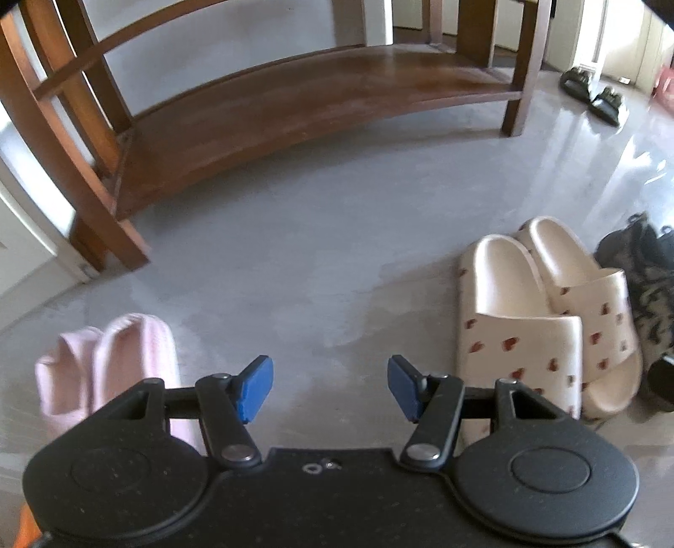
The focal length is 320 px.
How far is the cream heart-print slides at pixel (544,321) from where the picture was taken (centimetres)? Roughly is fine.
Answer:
20 centimetres
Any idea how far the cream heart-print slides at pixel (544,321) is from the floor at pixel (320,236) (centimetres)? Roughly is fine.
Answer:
25 centimetres
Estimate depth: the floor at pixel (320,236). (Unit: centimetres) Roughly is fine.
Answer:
36 centimetres
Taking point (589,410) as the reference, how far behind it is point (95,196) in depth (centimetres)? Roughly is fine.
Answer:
5 centimetres
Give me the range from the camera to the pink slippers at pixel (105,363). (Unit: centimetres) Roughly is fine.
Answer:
26 centimetres
